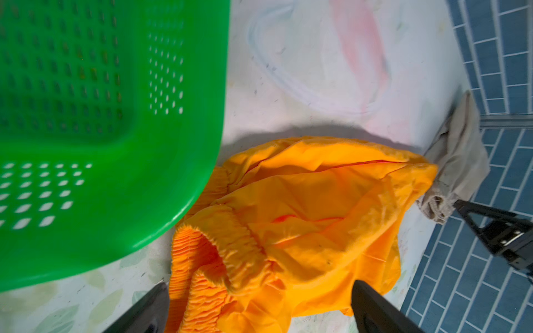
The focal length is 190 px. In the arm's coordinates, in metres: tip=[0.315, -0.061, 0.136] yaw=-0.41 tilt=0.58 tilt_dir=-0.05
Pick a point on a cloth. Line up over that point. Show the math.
Cloth: pixel (287, 229)
Going straight down, the gripper lands at: (213, 227)
Error right in the image ≈ 0.063 m
Error up in the image ≈ -0.014 m
Image right, in the arm's axes = (cos(yaw), sin(yaw)) = (cos(-0.41), sin(-0.41)) = (0.917, -0.399)
Image up, in the arm's axes = (-sin(yaw), cos(yaw)) = (0.399, 0.917)
Move = error right × image right + error up × image up = 0.063 × (0.917, -0.399) + (-0.014) × (0.399, 0.917) = (0.052, -0.038) m
New position = tip + move = (0.315, -0.061) + (0.052, -0.038) = (0.367, -0.099) m
Length of the move = √(0.052² + (-0.038)²) = 0.064 m
Lined up already (within 0.02 m)? 0.064 ≥ 0.02, so no
